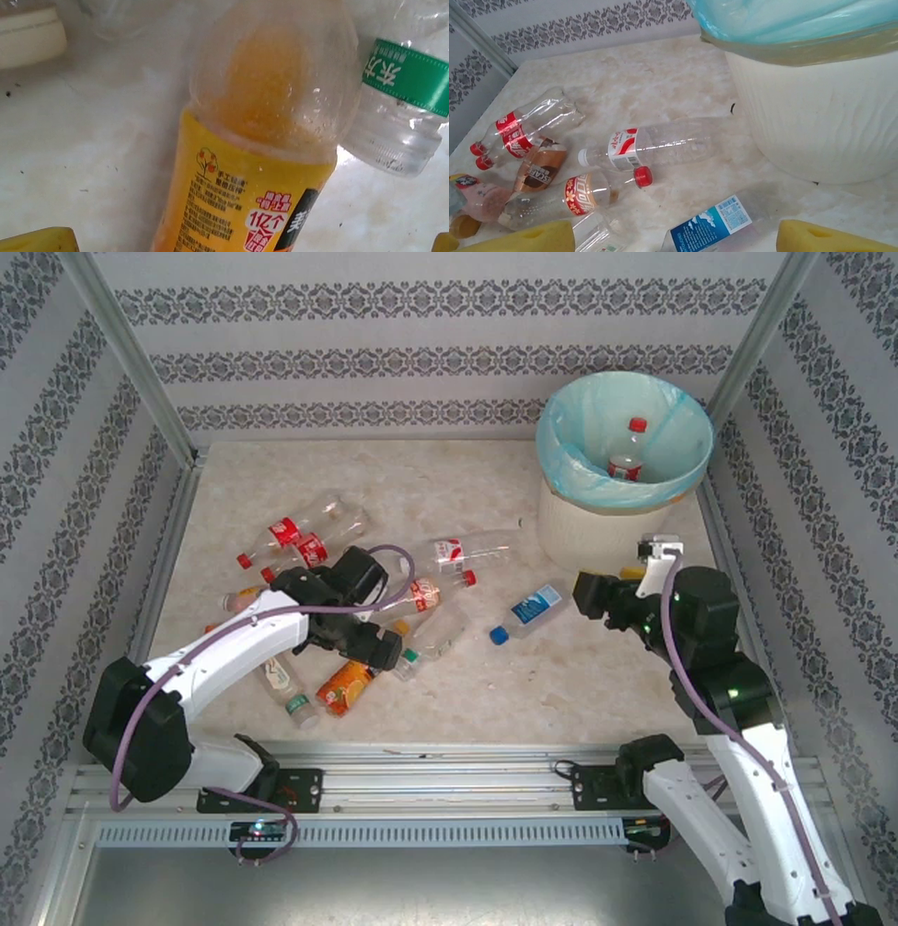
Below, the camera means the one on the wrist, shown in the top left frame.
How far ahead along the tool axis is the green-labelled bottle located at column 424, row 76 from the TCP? approx. 5.6 centimeters
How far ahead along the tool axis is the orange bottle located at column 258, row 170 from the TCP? approx. 2.9 centimeters
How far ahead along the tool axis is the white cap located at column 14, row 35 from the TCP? approx. 6.2 centimeters
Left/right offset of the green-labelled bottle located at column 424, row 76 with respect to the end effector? right 6.2 centimeters
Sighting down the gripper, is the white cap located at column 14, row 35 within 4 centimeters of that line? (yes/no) no
